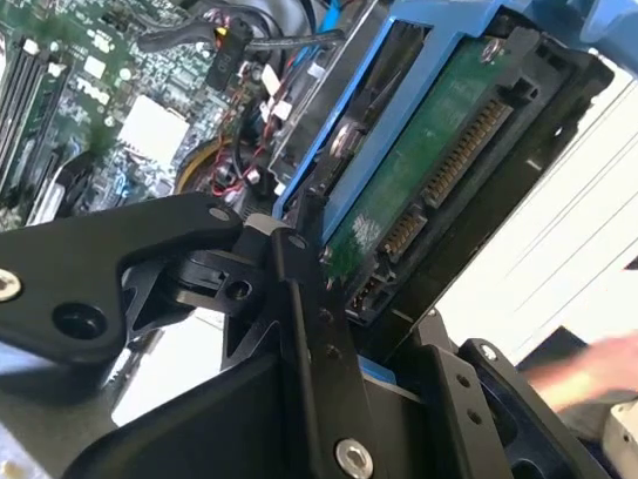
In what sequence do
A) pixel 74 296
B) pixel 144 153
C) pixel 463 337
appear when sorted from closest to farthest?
pixel 74 296 < pixel 144 153 < pixel 463 337

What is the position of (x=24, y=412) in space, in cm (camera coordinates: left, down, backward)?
(3.9, 2.3, -6.1)

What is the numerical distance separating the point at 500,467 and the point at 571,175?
0.441 m

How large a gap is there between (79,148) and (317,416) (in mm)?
411

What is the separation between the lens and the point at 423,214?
0.350 feet

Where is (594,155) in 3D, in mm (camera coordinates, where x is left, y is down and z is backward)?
(-262, -80, -438)

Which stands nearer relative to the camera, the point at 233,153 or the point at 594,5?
the point at 594,5

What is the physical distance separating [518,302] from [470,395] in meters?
0.488

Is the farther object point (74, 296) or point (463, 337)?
point (463, 337)

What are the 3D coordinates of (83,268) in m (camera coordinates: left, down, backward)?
(0.038, 0.005, -0.075)

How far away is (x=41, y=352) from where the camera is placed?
0.198ft

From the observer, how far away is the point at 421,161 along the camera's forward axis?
0.110 m

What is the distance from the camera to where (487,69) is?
0.100 meters

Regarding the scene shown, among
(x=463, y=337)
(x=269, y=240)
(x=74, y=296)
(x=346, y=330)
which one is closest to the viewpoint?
(x=74, y=296)

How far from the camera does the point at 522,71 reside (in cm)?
9.2

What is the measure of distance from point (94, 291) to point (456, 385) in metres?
0.071

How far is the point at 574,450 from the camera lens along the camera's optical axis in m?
0.095

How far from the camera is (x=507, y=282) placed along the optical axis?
1.704ft

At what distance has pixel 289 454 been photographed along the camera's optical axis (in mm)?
68

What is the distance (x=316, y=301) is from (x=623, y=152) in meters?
0.457

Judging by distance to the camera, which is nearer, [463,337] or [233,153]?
[233,153]

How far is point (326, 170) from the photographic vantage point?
0.164 m

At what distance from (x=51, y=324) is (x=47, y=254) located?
16mm
